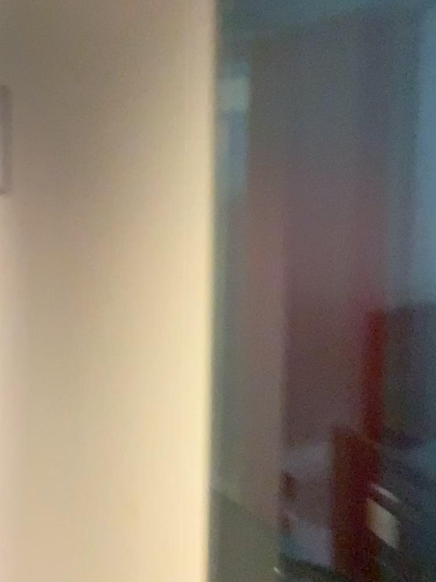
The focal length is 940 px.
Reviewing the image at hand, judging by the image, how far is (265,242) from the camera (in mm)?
1046

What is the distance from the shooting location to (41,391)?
183 cm

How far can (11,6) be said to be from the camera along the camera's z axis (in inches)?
79.8

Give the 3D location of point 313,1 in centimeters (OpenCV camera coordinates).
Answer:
(11, -33, 106)

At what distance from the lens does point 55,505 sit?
1735mm

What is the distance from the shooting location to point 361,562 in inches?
45.0

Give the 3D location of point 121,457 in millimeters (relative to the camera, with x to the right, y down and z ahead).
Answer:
(-142, 243, 1380)

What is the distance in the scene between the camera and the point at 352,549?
115 cm

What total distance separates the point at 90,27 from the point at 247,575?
895mm

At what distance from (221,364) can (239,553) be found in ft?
0.72

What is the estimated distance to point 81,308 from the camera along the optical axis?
157 cm

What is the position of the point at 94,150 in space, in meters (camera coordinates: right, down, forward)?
(-0.20, -0.22, 1.49)

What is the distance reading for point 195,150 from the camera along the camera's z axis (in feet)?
3.61

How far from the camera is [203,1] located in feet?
3.54
